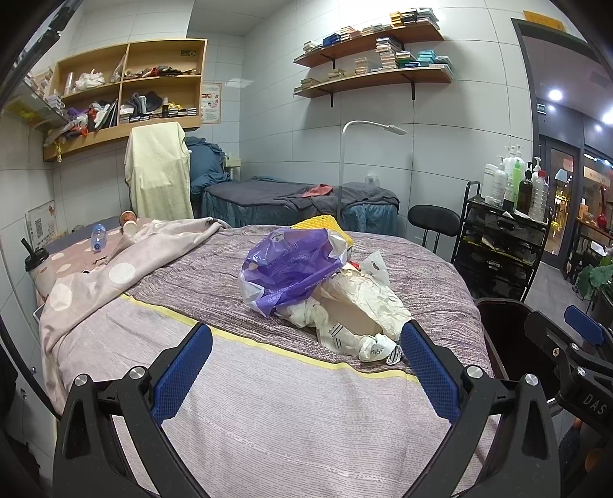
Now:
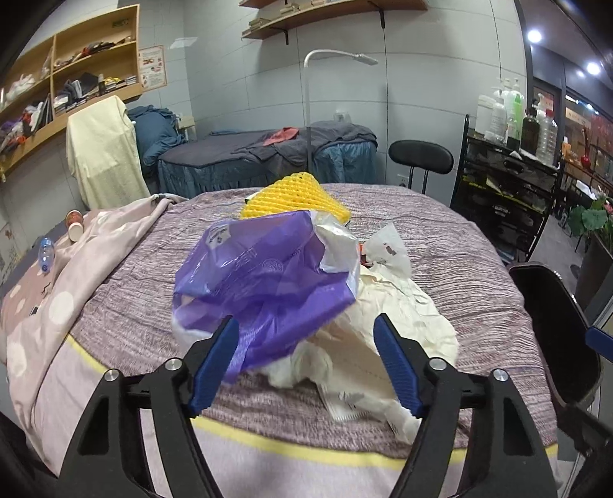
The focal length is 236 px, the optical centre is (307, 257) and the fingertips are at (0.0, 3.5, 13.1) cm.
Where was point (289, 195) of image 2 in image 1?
[318, 226]
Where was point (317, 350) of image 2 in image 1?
[321, 307]
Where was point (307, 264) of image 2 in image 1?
[322, 256]
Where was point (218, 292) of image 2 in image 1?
[270, 266]
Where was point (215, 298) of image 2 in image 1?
[268, 269]
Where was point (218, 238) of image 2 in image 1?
[277, 238]
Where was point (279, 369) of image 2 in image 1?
[298, 309]
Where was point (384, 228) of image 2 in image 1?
[373, 253]
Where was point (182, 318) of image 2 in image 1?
[246, 276]
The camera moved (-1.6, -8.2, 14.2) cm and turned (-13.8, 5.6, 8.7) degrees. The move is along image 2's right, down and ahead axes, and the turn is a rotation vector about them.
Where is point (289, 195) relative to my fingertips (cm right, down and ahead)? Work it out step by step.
Match in image 1: (318, 226)
Lens distortion: small
With the camera's turn undone = (318, 226) rotated by (13.8, -5.6, -8.7) degrees = (285, 166)
Shift in y = 166 − 195 = -29 px
Pixels from centre = 166 − 257 = -91 px
Depth = (focal length × move down − pixels from centre × move ahead) ÷ shift = (236 × (-8.2) − (-91) × 14.2) ÷ (-29) = (-1935.2 − (-1292.2)) ÷ (-29) = -643 ÷ (-29) = 22.2 cm
Right of the camera = (x − centre x) × depth ÷ focal length = (289 − 307) × 22.2 ÷ 236 = -1.7 cm
Down from the camera = (y − centre y) × depth ÷ focal length = (195 − 257) × 22.2 ÷ 236 = -5.8 cm
From the fingertips = (right, down, depth) − fingertips = (-1.7, -5.8, 22.2) − (0.0, 3.5, 13.1) = (-1.7, -9.3, 9.1) cm
Would closing now pinch that exact spot? no
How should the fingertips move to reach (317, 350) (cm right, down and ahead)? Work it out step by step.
Match in image 1: (321, 307)
Lens distortion: small
With the camera's turn undone = (321, 307) rotated by (13.8, -5.6, -8.7) degrees = (301, 249)
Shift in y = 249 − 350 = -101 px
Pixels from centre = 249 − 257 = -8 px
Depth = (focal length × move down − pixels from centre × move ahead) ÷ shift = (236 × (-8.2) − (-8) × 14.2) ÷ (-101) = (-1935.2 − (-113.6)) ÷ (-101) = -1821.6 ÷ (-101) = 18.0 cm
Right of the camera ≈ 0.8 cm
Down from the camera ≈ 7.6 cm
From the fingertips = (right, down, depth) − fingertips = (0.8, 7.6, 18.0) − (0.0, 3.5, 13.1) = (0.8, 4.1, 4.9) cm
Would closing now pinch that exact spot? no
